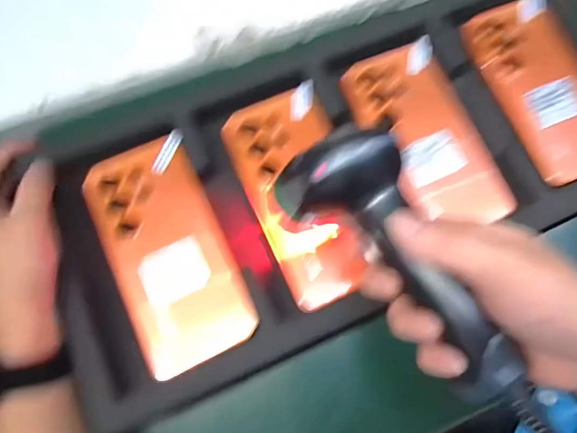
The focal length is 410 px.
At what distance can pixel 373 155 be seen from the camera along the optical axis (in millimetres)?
217

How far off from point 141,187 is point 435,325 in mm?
247

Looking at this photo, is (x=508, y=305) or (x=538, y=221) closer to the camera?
(x=508, y=305)

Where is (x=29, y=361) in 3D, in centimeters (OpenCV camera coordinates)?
(-16.5, 9.4, 27.8)

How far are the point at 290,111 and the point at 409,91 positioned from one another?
10.3 cm

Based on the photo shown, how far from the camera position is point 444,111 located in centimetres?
33.7

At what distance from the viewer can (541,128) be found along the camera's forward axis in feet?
1.083

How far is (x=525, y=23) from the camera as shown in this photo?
35.4 cm

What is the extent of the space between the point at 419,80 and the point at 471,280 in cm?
22.9

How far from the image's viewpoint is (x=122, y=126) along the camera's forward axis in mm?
374

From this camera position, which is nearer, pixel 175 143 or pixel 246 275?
pixel 246 275

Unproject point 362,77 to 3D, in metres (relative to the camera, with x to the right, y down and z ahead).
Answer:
(0.065, -0.118, 0.350)

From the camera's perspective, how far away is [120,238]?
325 mm

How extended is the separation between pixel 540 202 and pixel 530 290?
18.1 cm

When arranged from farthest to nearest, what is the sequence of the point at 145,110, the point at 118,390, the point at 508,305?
the point at 145,110 > the point at 118,390 > the point at 508,305

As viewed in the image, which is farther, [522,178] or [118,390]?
[522,178]

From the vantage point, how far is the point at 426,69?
0.348m

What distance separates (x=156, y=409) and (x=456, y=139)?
1.002 feet

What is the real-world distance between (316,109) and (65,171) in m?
0.201

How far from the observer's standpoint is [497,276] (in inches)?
6.54

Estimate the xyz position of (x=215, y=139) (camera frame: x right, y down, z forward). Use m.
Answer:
(-0.057, -0.061, 0.337)

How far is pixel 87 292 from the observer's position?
0.302 meters

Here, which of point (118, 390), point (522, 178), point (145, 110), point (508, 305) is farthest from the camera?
point (145, 110)
